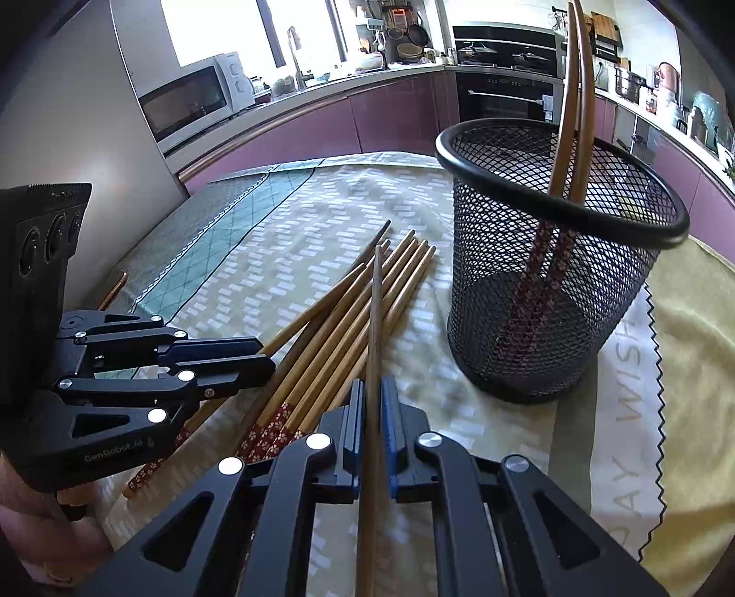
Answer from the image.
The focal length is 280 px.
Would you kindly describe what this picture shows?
Two black robotic grippers reach over a patterned cloth where several chopsticks lie beside a black mesh holder, with a kitchen with purple cabinets in the background.
Under 100 mm from the camera, the loose chopsticks at pixel (349,317)? Answer yes or no.
No
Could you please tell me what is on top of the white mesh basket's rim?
The mesh basket is actually black rather than white, and two sticks lean against its rim.
depth of the spot at (358,248)
Use mm. Leave out the unit.
200
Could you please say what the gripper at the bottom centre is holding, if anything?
It is holding a single thin brown stick that looks like a chopstick between its jaws.
Camera-to-cloth-covered counter at pixel (285,239) range? Use mm. Leave out the unit.
227
Camera-to-spot at (336,96) range? Use mm. Leave out the unit.
763
